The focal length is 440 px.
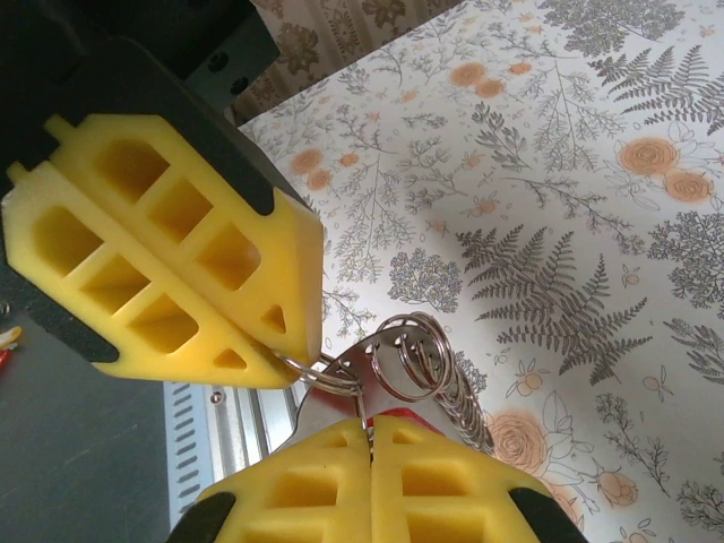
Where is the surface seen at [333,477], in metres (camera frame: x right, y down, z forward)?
(-0.005, 0.033, 0.071)

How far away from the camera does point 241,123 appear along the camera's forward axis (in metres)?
0.660

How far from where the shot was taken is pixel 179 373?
0.292ft

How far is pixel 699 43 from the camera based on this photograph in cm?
39.5

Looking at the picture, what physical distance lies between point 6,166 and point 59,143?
0.010 m

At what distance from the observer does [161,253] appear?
0.272 ft

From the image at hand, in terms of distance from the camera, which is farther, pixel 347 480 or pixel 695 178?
pixel 695 178

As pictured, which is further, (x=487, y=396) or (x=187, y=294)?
(x=487, y=396)

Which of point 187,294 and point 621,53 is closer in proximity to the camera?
point 187,294

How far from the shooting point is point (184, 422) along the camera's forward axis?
0.363 m

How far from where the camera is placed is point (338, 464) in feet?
0.234

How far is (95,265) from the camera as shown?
0.266 feet

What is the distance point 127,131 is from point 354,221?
0.347 metres

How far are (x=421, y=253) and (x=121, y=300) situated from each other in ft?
0.994

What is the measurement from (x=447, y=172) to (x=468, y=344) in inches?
6.90

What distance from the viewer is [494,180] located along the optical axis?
39.0 cm

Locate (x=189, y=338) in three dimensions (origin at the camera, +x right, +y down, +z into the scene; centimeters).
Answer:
(-3.8, 1.5, 9.5)

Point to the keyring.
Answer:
(413, 356)
